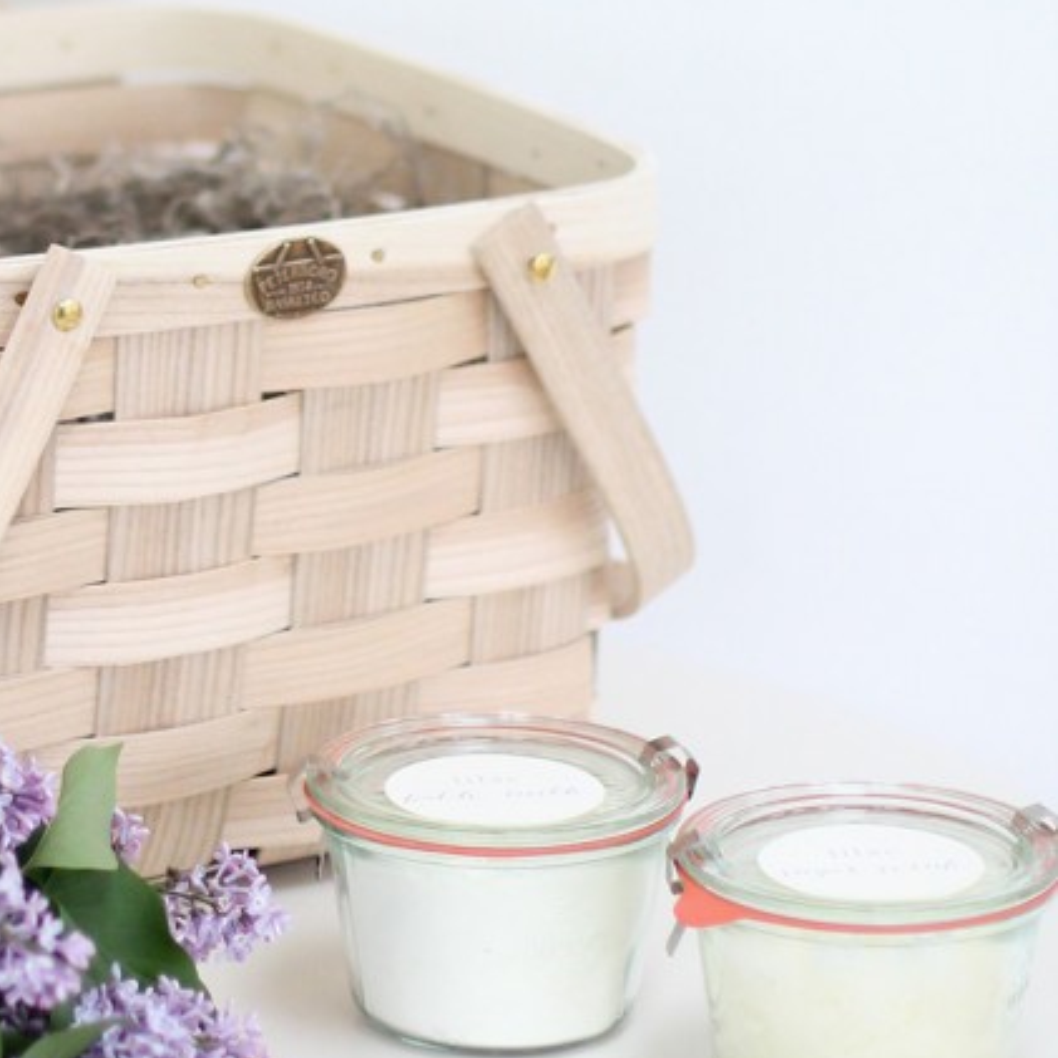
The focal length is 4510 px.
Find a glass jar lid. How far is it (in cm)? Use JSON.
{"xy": [496, 785], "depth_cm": 125.7}
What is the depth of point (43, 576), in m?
1.284
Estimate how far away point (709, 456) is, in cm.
190.6
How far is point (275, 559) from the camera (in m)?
1.321
